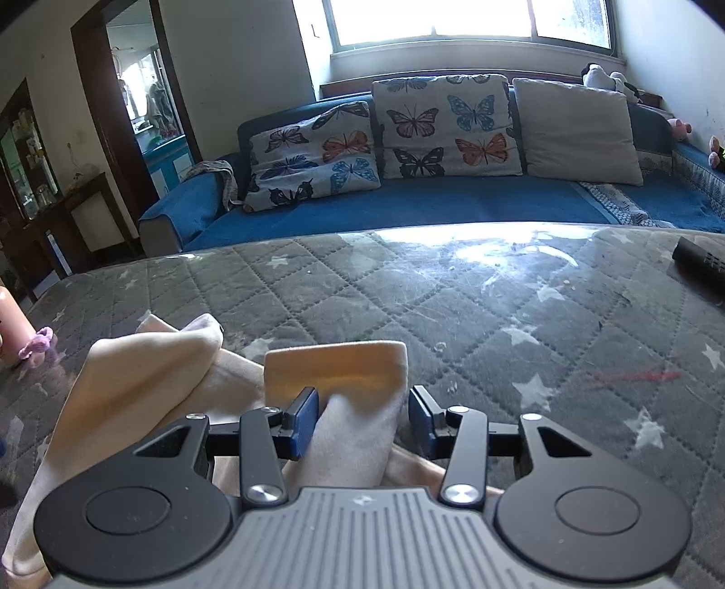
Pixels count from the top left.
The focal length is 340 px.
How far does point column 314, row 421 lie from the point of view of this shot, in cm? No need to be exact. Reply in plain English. Relative to the camera, point column 314, row 421 sits at a depth of 13 cm.
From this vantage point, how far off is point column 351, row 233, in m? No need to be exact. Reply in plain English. The camera sees point column 351, row 233 at a depth of 0.33 m.
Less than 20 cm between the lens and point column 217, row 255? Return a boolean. False
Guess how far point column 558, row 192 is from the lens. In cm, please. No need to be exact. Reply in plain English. From the viewpoint of this photo, point column 558, row 192 is 108 cm away.
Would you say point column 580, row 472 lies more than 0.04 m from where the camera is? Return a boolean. True
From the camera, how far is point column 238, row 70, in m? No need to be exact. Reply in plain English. From the viewpoint of this photo, point column 238, row 70 is 1.36 m away.
